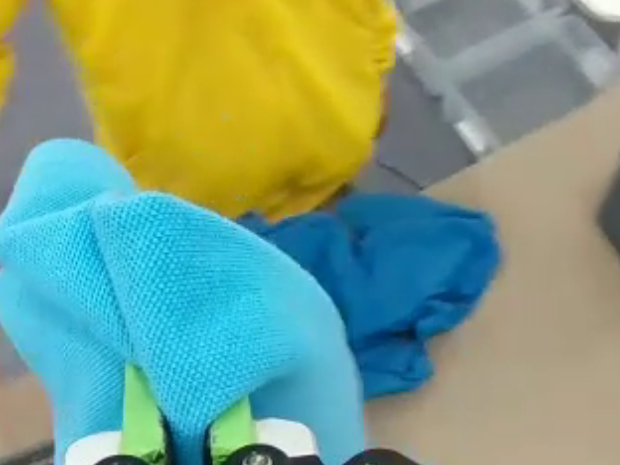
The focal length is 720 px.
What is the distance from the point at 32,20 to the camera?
89.14 inches

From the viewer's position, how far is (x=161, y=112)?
2.506 feet

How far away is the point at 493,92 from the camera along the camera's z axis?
2.023 metres

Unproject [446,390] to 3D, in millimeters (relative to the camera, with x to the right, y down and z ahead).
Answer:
(155, 177, 786)

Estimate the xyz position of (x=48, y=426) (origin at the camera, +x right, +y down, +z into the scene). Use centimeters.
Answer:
(-29.0, 22.5, 76.0)

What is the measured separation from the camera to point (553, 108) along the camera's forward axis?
2.002m

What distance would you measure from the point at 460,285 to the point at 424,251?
5.7 centimetres

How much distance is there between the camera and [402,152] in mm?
1985

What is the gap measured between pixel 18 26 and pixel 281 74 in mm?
1835

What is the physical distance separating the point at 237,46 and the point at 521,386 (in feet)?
1.607

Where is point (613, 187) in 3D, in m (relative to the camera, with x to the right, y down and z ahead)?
(0.362, -0.047, 0.805)

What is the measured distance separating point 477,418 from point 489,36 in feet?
5.241

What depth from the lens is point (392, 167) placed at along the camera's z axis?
6.437ft

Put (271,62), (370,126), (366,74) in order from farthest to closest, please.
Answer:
(370,126) > (366,74) > (271,62)

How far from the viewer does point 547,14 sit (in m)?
2.096

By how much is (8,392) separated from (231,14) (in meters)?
0.499

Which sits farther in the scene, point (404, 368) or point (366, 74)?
point (366, 74)

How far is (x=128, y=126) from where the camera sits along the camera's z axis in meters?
0.783

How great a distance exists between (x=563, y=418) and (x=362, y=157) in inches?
17.30

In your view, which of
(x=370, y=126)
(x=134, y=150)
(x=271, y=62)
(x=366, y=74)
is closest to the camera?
(x=271, y=62)

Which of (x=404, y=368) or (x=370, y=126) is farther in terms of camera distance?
(x=370, y=126)

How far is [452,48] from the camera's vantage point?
2.104 metres
